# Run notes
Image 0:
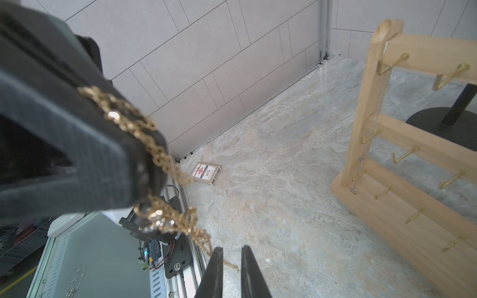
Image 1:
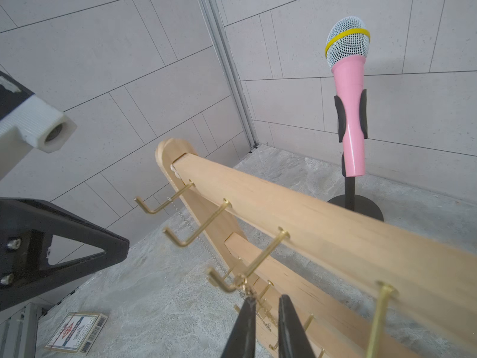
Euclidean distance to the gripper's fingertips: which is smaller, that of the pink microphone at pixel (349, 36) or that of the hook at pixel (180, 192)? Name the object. the hook
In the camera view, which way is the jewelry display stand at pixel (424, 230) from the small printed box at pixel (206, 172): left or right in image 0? right
